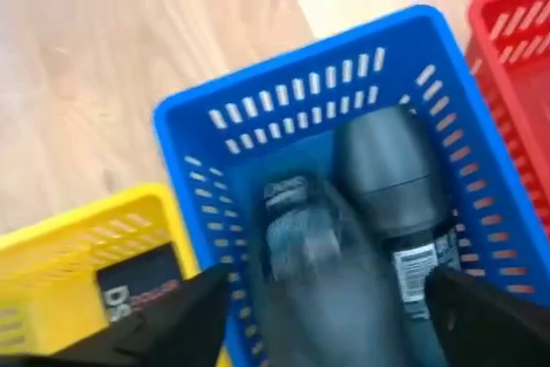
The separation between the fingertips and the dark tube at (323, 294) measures 3.3 cm.
